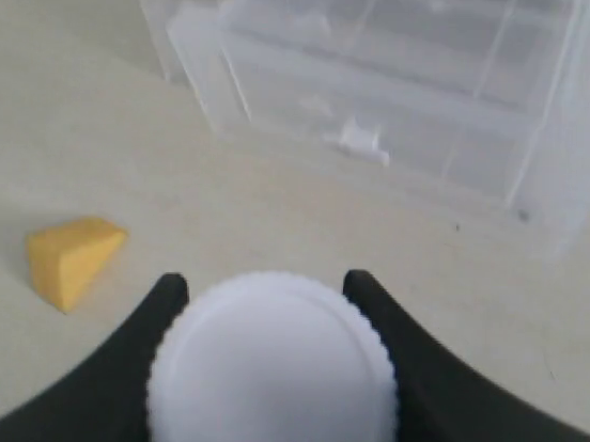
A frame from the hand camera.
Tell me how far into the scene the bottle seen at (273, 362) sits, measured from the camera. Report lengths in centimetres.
7.9cm
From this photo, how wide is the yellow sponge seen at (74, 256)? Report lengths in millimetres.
53mm
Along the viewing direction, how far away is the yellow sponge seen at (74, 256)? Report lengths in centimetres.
36.9cm
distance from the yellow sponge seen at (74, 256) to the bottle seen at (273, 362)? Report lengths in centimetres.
32.2cm
